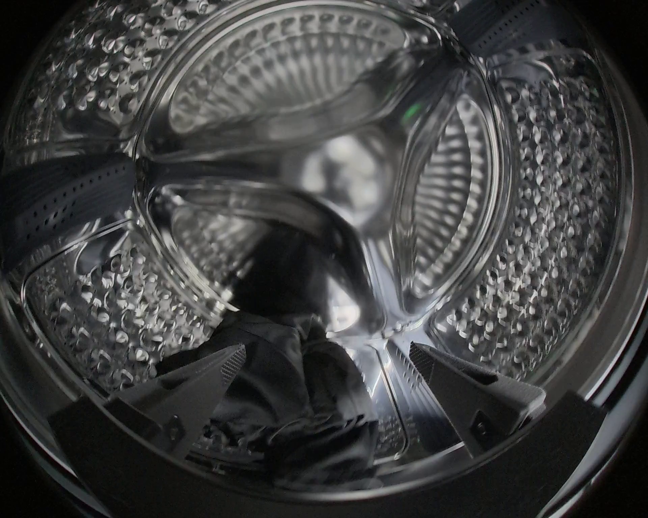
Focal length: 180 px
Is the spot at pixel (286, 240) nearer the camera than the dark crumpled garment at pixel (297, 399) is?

No

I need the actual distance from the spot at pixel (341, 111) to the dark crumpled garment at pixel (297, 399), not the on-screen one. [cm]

24.0 cm

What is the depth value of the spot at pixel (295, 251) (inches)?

8.1 in

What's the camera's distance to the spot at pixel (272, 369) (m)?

0.124 m

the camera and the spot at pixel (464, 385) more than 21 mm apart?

Yes

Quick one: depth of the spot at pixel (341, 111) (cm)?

12.5 cm

